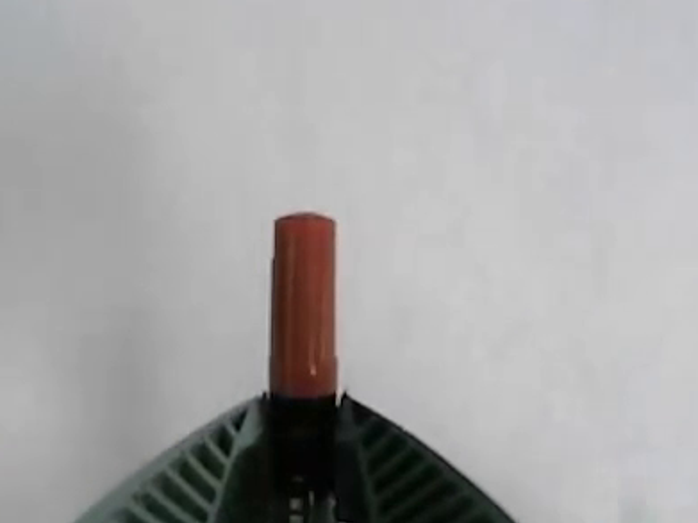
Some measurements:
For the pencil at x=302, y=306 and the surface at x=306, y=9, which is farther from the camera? the surface at x=306, y=9
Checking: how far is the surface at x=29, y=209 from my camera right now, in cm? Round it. ~19 centimetres
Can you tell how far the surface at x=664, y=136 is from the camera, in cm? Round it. ~20 centimetres
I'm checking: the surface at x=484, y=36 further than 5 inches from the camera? yes
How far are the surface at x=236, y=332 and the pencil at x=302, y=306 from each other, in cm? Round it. ~8 centimetres
